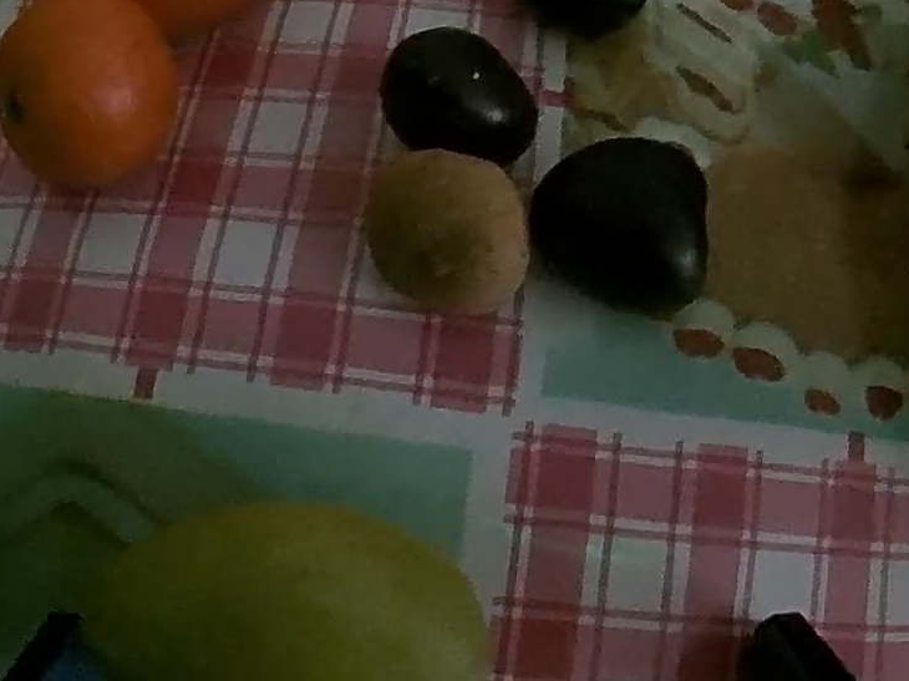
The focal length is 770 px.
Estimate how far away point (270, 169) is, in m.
0.13
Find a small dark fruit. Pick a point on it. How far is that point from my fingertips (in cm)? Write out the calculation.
Where the fingertips would meet: pixel (428, 613), depth ≈ 12.9 cm
Small dark fruit: pixel (623, 212), depth ≈ 10.8 cm
Ahead = object depth - fingertip depth = 10.8 - 12.9 = -2.1 cm
Right of the fingertips ≈ 2.9 cm
Down from the fingertips ≈ -6.5 cm
Total distance = √(ahead² + right² + down²) = √((-2.1)² + 2.9² + (-6.5)²) = 7.4 cm
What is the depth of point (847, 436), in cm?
12.0
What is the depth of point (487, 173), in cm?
10.9
